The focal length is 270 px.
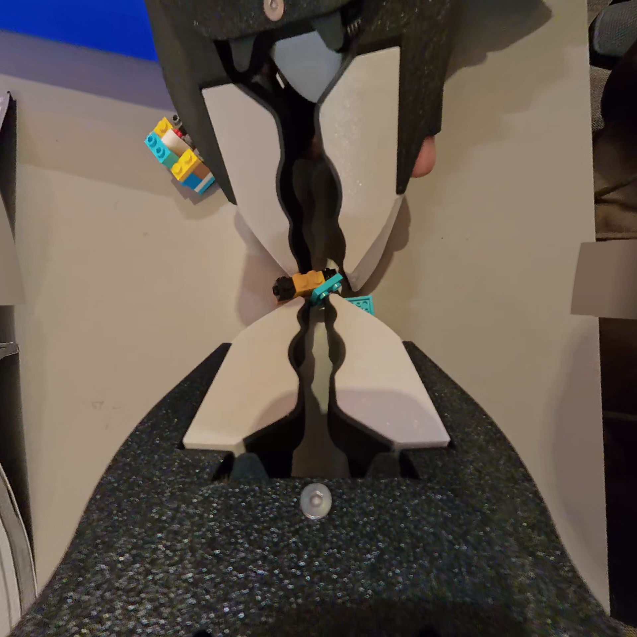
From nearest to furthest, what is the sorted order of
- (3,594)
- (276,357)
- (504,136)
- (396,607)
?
(396,607)
(276,357)
(3,594)
(504,136)

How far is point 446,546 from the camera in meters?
0.044

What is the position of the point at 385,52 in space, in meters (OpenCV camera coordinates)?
(0.020, -0.077, 0.078)

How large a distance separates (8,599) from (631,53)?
48.6 centimetres

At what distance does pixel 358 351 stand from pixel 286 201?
0.073 meters

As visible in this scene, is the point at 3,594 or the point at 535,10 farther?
the point at 535,10

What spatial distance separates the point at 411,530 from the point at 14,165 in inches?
10.76

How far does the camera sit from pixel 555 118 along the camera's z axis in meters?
0.173

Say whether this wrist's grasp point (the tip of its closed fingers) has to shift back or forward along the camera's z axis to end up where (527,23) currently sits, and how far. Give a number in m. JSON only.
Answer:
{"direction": "forward", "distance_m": 0.039}

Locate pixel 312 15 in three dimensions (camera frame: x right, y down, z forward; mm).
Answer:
(-2, -84, 74)

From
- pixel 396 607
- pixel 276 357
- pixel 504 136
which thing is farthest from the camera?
pixel 504 136

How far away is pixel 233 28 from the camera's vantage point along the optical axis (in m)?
0.079

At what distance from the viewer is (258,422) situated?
0.068 meters

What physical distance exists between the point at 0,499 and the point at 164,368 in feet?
0.299

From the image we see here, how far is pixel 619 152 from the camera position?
0.604 ft

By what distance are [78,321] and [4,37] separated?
0.208 m

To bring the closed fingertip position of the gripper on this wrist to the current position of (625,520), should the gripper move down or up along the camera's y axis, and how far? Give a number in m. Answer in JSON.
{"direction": "down", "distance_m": 0.146}

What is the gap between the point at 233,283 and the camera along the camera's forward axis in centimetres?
15.7

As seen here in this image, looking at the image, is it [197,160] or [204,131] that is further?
[197,160]

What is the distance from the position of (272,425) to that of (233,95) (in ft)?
0.360

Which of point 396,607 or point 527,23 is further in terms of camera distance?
point 527,23

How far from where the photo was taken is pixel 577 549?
13.6 centimetres

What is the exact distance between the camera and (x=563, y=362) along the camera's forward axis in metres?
0.150

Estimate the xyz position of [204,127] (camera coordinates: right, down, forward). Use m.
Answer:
(-0.044, -0.073, 0.102)

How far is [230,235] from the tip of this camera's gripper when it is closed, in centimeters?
6.9

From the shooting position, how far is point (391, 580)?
0.041 meters

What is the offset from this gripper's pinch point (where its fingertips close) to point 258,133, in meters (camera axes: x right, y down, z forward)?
(-0.021, -0.059, -0.045)
